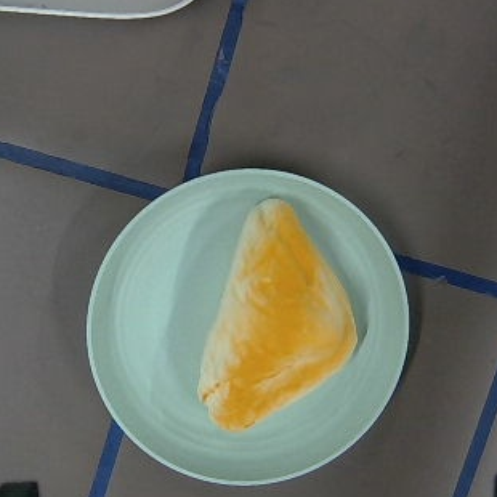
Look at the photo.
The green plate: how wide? 20.2 centimeters
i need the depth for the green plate 46.5 centimeters
